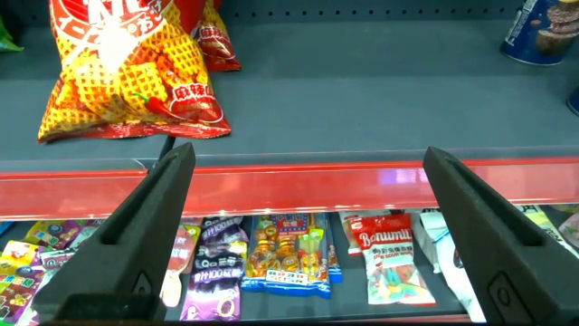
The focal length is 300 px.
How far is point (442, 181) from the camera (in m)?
0.113
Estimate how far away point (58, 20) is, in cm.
22.5
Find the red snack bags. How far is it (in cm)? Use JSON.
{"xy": [127, 72], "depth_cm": 22.5}
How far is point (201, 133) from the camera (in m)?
0.256
